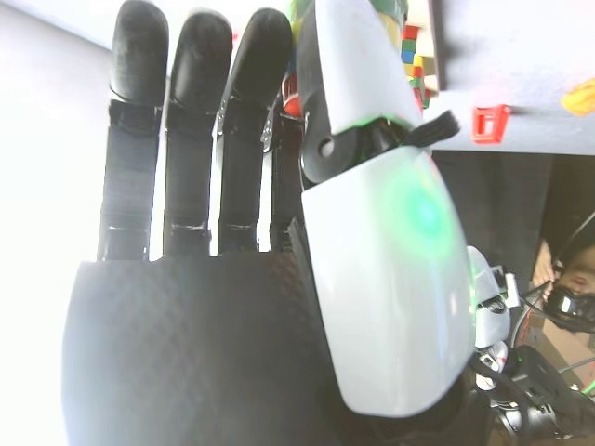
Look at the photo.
Q1. How far away from the viewer does the point at (511,93) sit? [meters] No need to be exact.
A1. 0.32 m

Q2. How far away from the viewer does the point at (456,50) sit? [meters] No need to be exact.
A2. 0.24 m

Q3. How far away from the viewer does the point at (451,89) sit? [meters] No need to be exact.
A3. 0.32 m

Q4. How far away from the viewer does the point at (31,44) sit? [meters] No need to be exact.
A4. 0.24 m

Q5. How far away from the viewer does the point at (71,108) sit? [meters] No need to be exact.
A5. 0.27 m

